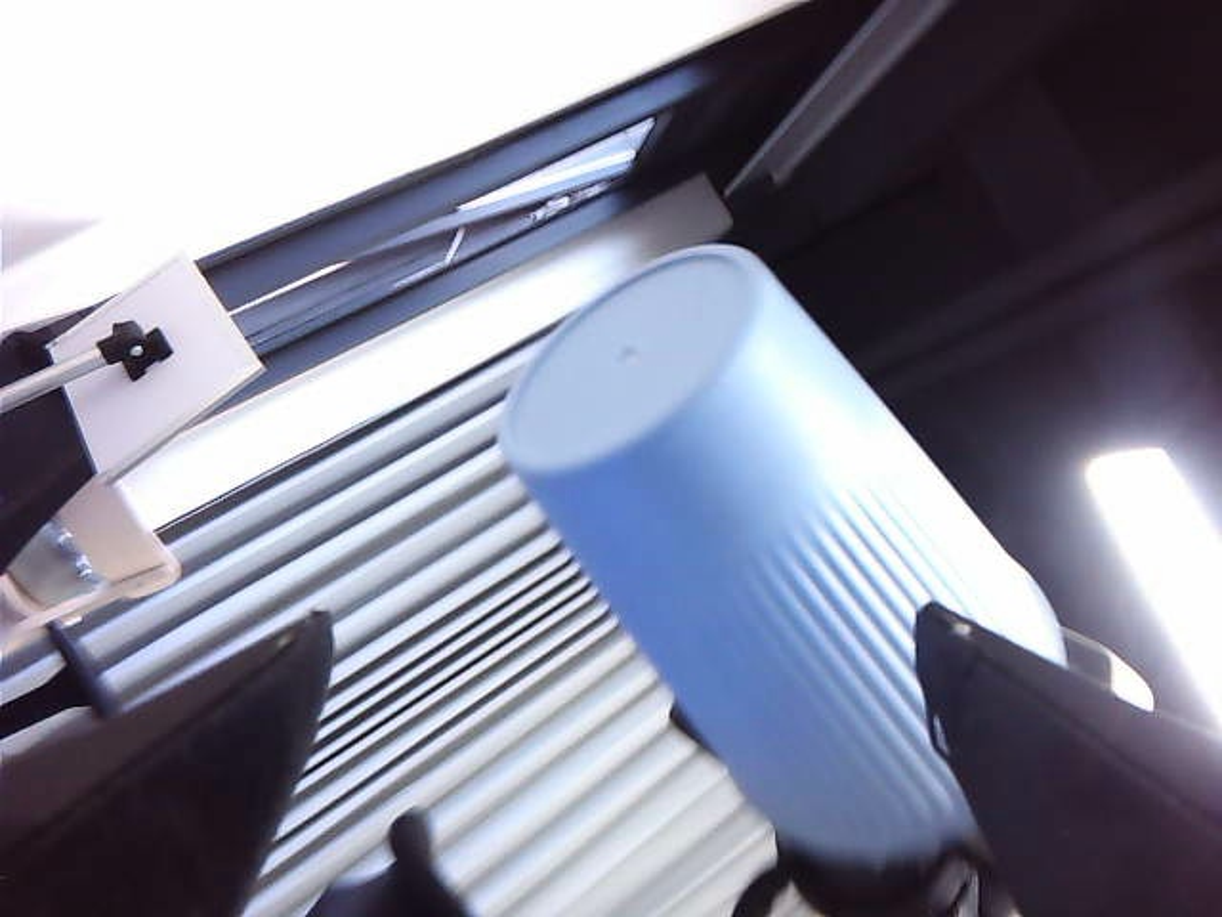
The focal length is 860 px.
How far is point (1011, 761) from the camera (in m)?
0.10
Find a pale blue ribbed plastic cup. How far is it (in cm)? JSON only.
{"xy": [760, 524], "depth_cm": 17.6}
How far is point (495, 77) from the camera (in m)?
1.43
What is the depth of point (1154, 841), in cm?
8.1
